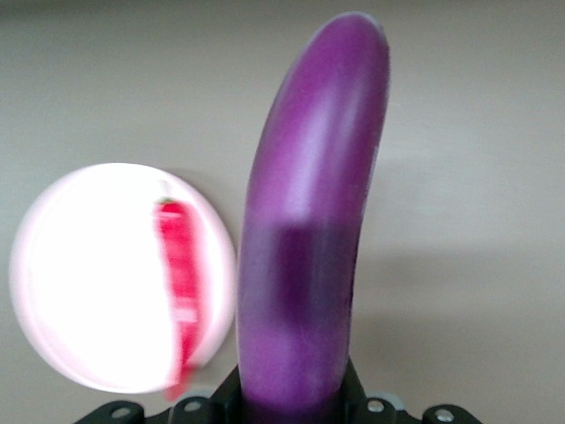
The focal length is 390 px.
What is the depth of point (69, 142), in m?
0.36
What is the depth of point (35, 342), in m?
0.37
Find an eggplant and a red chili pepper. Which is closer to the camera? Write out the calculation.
Eggplant: pixel (321, 135), depth ≈ 10.0 cm
Red chili pepper: pixel (174, 220), depth ≈ 32.2 cm
Comparison: 10.0 < 32.2
Closer: eggplant
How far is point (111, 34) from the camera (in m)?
0.36
